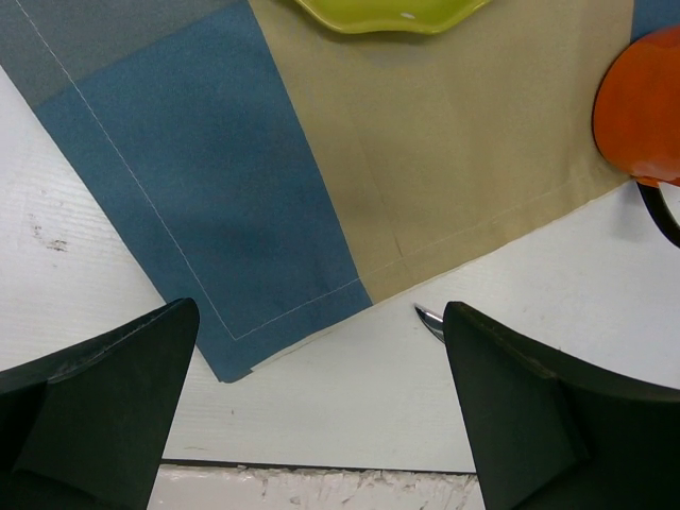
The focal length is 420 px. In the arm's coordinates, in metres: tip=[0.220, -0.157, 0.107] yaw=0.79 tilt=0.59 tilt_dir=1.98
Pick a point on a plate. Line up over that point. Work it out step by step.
Plate: at (345, 16)
Where the gripper would land: (286, 239)
Gap right in the image ≈ 0.028 m
Gap up in the image ≈ 0.108 m
Image right, in the arm's axes = (cos(yaw), sin(yaw)) = (cos(0.79), sin(0.79)) = (0.704, 0.710)
Image up, in the arm's axes = (-sin(yaw), cos(yaw)) = (-0.710, 0.704)
Move = gap right × image right + gap up × image up = 0.028 × (0.704, 0.710) + 0.108 × (-0.710, 0.704) = (-0.057, 0.096) m
Target = tip + move = (0.220, -0.157) + (-0.057, 0.096) = (0.163, -0.061) m
Length of the move = √((-0.057)² + 0.096²) = 0.112 m
Lined up before the move (within 0.02 m)? 0.112 ≥ 0.02, so no
